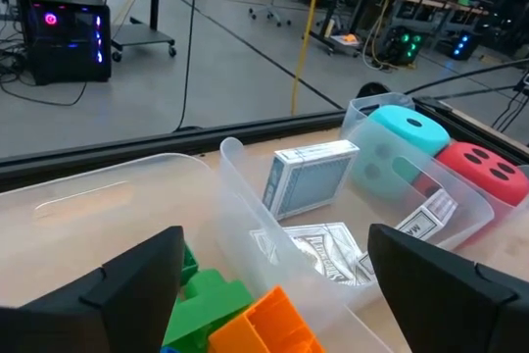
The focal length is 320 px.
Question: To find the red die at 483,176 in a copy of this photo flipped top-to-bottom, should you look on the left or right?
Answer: right

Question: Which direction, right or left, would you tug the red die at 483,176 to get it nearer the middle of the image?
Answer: left

